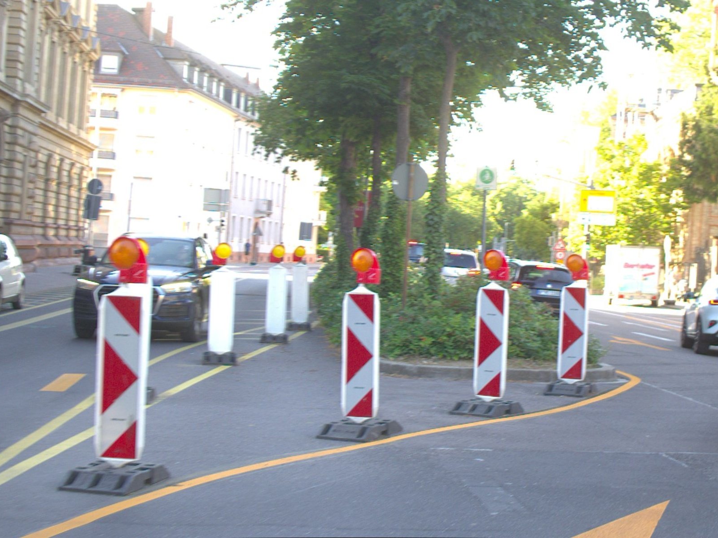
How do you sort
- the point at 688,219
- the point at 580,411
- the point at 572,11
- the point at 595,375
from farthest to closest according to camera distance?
the point at 688,219, the point at 572,11, the point at 595,375, the point at 580,411

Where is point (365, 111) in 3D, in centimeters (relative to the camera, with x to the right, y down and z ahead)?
(15, -334, 3283)

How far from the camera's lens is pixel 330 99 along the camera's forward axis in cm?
3226

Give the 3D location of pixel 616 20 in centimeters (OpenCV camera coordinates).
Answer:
(351, -336, 2095)

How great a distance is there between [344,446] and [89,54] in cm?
5858

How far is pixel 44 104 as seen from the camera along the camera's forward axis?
5098 cm

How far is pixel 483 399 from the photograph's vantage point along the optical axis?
48.0ft

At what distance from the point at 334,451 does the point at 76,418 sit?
2550mm

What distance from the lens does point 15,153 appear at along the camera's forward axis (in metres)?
48.5

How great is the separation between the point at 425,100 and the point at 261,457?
21356 mm

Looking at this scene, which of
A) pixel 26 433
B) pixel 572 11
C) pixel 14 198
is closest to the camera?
pixel 26 433

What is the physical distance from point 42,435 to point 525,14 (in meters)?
10.2

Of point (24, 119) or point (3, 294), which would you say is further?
point (24, 119)

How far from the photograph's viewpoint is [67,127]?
204 ft

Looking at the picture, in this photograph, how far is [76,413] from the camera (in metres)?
13.1

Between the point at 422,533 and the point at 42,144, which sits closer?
the point at 422,533

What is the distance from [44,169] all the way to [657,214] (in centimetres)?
3406

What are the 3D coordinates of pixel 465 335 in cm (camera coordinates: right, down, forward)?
(134, 83, 1949)

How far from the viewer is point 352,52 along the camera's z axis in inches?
1441

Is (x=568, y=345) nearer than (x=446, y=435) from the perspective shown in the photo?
No

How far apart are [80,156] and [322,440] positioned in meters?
57.1

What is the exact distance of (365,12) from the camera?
3202 centimetres

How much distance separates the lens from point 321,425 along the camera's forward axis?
12.8 metres
